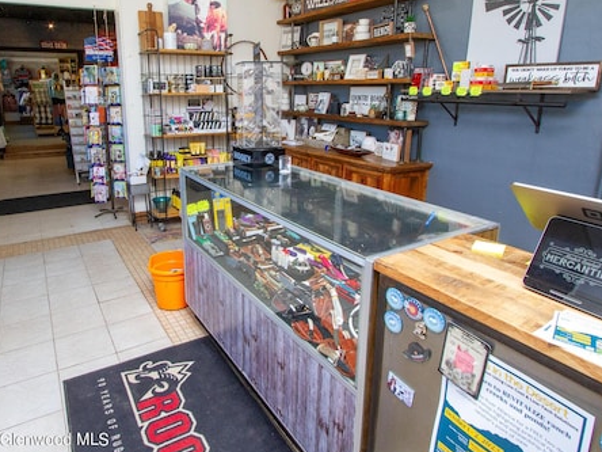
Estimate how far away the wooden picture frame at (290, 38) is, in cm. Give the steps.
Endpoints: (290, 25), (290, 50)
Physical span ~ 33.3 cm
Span in pixels = 50 - 25 = 25 px
Focal length ~ 390 px
Depth = focal length * physical span / span in pixels = 390 * 33.3 / 25 = 519.5 cm
